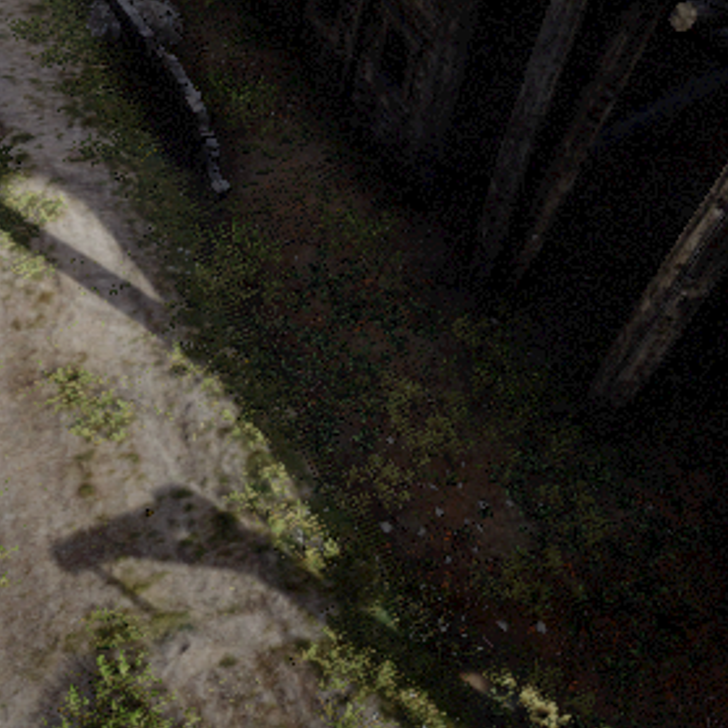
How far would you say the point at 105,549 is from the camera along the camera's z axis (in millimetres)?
8682

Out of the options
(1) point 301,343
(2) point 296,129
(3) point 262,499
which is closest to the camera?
(3) point 262,499

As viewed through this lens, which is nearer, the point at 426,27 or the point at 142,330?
the point at 142,330

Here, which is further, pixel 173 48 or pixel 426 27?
pixel 173 48

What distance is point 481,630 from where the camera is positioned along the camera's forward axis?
9.29 metres

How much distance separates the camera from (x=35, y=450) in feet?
30.0

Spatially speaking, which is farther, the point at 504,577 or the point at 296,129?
the point at 296,129

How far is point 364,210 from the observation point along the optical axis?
1328 cm

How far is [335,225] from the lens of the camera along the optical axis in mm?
12696

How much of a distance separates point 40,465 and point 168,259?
11.7ft

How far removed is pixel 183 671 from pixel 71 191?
6975 millimetres

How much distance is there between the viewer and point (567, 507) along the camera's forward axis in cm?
1052

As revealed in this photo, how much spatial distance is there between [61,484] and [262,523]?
2187 millimetres

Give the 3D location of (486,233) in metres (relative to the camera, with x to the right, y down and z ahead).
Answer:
(1.67, -1.90, 11.91)

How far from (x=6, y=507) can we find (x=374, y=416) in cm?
437

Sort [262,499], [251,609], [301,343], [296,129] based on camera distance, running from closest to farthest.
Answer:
1. [251,609]
2. [262,499]
3. [301,343]
4. [296,129]

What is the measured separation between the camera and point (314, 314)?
11588mm

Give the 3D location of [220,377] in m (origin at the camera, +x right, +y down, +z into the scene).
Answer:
(-1.82, 0.11, 10.41)

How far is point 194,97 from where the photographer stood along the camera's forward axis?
12780mm

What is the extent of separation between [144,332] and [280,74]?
7.20 m

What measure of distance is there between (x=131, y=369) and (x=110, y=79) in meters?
6.74

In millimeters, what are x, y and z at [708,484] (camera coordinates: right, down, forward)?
(4056, 1311, 11119)

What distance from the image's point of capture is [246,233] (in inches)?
485
